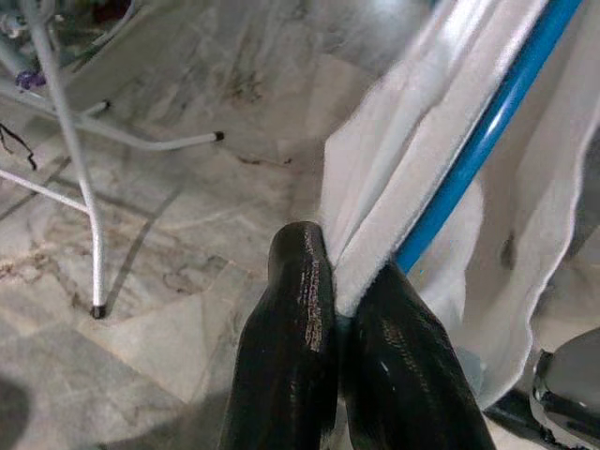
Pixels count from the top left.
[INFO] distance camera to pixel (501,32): 0.072 m
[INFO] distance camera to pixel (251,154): 1.085 m
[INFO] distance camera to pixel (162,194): 1.050 m
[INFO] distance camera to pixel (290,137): 1.100 m
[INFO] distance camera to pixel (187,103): 1.245 m
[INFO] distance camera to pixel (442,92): 0.073 m
